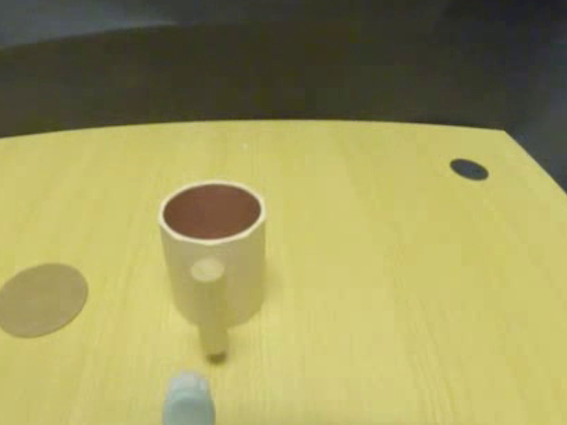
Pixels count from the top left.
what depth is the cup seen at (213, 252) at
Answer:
30.2 cm.
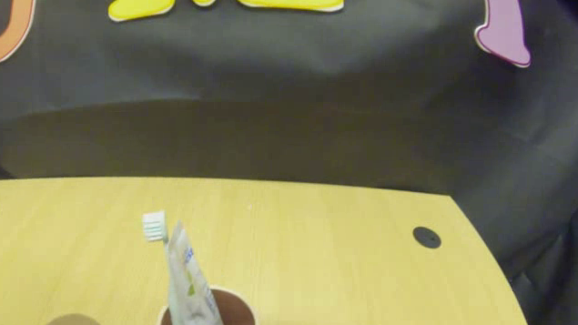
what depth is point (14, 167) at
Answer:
47.4 cm.
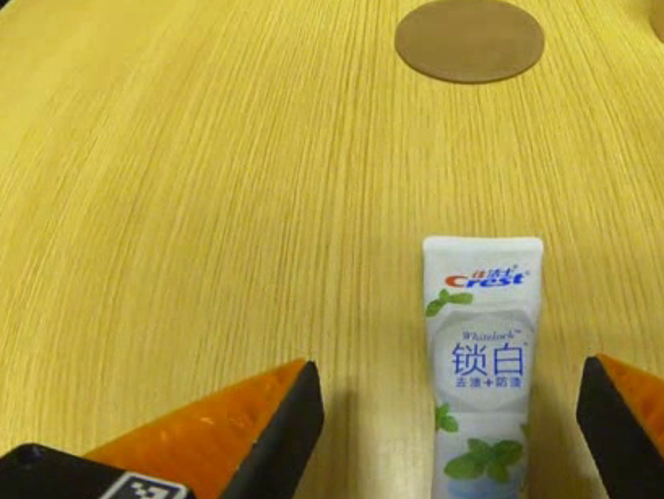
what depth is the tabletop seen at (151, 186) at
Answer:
23.9 cm.
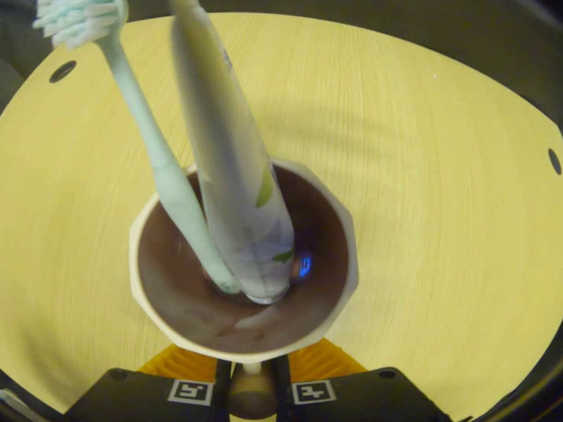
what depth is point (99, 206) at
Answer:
23.1 cm.
